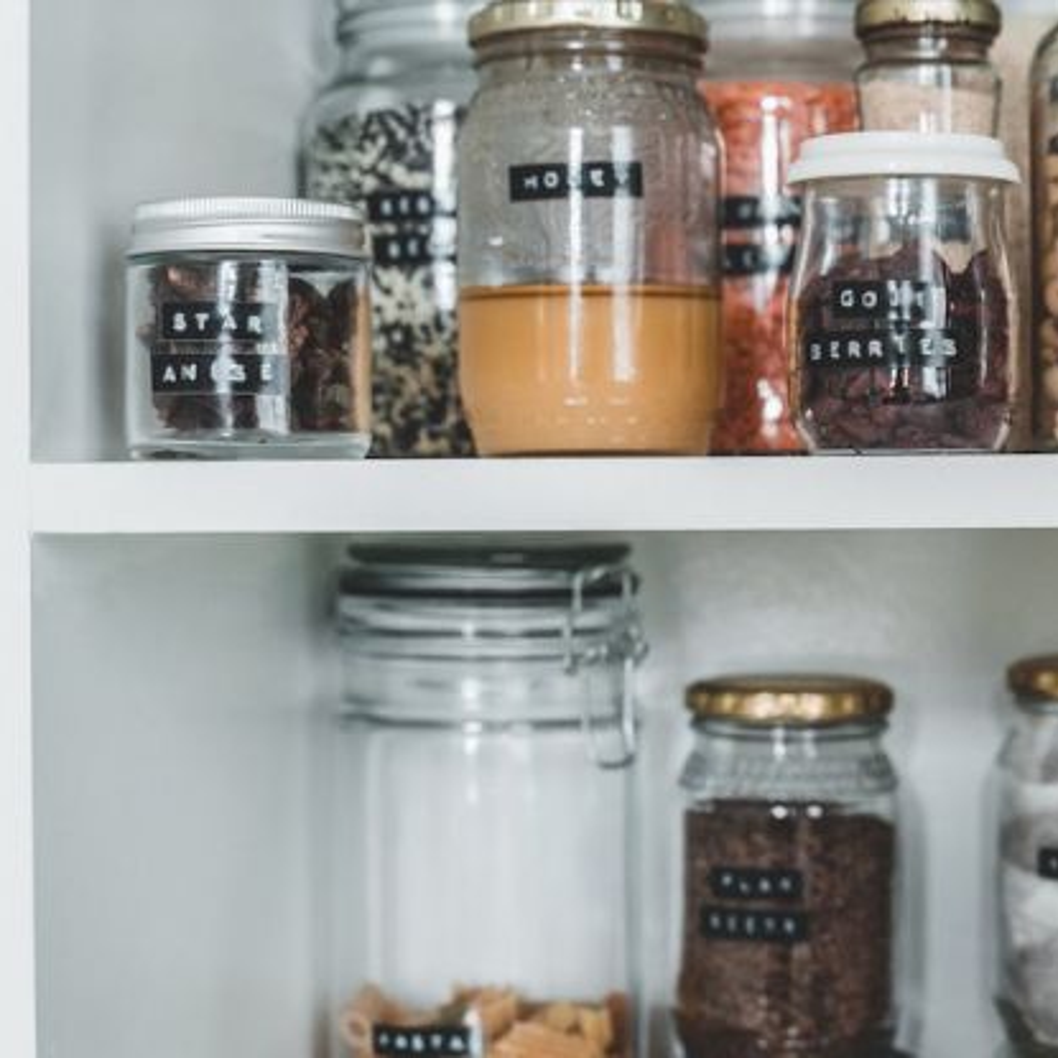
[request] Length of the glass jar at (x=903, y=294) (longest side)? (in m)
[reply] 0.088 m
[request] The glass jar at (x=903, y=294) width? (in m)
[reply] 0.060 m
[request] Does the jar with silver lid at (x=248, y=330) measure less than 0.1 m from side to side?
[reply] yes
